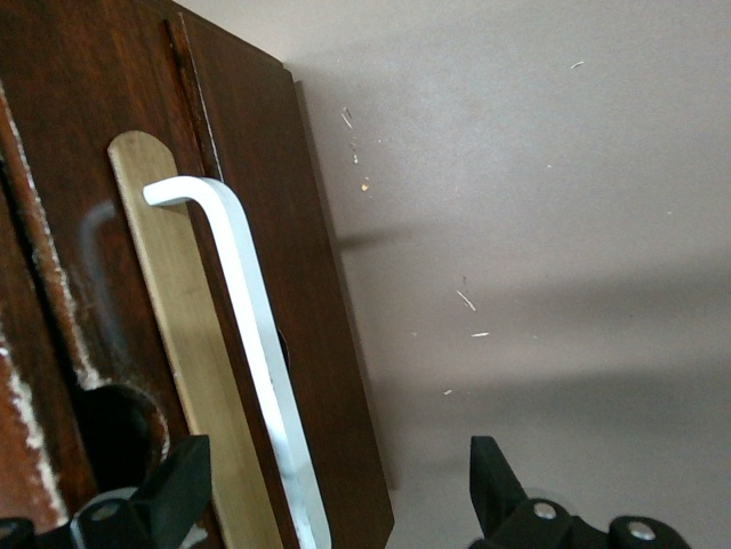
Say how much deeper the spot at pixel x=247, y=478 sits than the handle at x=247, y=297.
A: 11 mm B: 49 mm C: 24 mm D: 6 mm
C
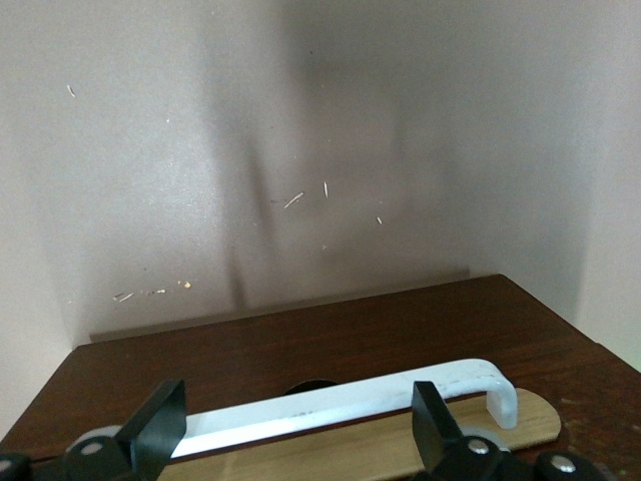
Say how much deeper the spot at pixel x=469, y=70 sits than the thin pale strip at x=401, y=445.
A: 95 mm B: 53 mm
A
